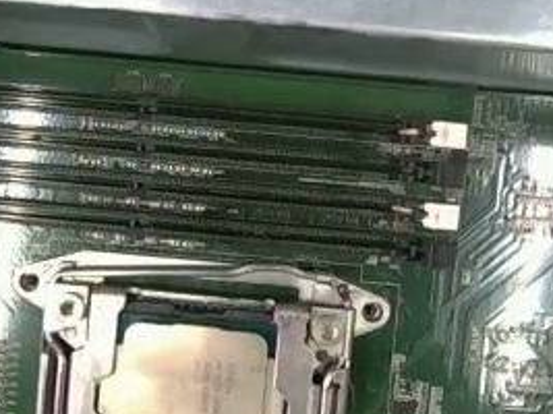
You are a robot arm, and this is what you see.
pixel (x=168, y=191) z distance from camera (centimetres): 22.6
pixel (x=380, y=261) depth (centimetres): 23.2
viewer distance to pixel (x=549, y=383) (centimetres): 23.7
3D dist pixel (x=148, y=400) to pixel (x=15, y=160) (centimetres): 7.5
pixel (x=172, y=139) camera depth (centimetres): 22.5
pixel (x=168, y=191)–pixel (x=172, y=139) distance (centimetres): 1.4
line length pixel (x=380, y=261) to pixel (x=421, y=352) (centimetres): 2.8
